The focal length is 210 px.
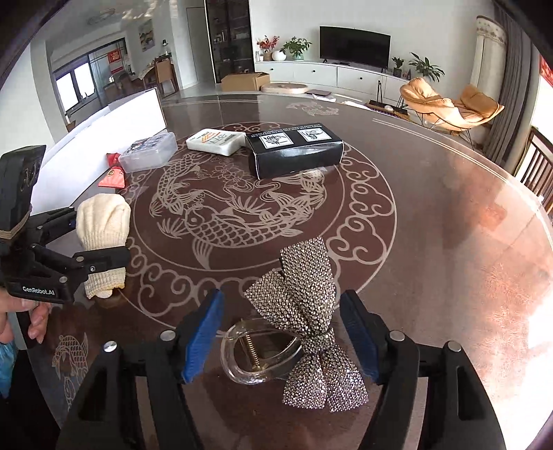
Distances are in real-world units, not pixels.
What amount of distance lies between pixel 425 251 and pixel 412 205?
0.058m

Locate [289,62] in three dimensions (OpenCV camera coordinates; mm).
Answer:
(113, -2292, 2081)

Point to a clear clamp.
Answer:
[242,360]

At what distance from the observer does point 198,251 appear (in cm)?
16.7

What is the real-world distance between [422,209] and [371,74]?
2.568 metres

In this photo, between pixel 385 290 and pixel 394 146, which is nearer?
pixel 385 290

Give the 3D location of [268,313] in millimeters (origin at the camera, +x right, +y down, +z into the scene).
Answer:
(-6, 38, 101)

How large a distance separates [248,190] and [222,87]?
3149mm

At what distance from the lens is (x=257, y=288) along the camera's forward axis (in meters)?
0.109

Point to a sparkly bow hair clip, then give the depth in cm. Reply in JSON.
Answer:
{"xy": [308, 301], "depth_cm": 10.0}

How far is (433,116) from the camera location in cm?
105.8

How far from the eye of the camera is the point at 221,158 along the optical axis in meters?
0.256

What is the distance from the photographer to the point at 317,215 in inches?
7.34

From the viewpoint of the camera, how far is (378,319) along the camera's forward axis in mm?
81

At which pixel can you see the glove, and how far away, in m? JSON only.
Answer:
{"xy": [102, 222], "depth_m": 0.149}

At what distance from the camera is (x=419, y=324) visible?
0.119 m

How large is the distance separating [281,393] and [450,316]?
0.137m

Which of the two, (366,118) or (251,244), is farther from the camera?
(366,118)

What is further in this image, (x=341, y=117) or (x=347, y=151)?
(x=341, y=117)

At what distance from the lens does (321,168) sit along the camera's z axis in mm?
232
